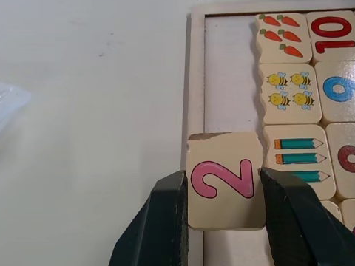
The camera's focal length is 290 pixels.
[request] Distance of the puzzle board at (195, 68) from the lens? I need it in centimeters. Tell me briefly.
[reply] Relative to the camera, the puzzle board at (195, 68) sits at a depth of 16.0cm.
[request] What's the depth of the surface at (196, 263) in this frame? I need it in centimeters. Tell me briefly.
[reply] From where the picture was taken, the surface at (196, 263) is about 11.3cm away.
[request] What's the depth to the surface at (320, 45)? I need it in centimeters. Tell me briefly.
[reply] The range from the camera to the surface at (320, 45) is 15.2cm.
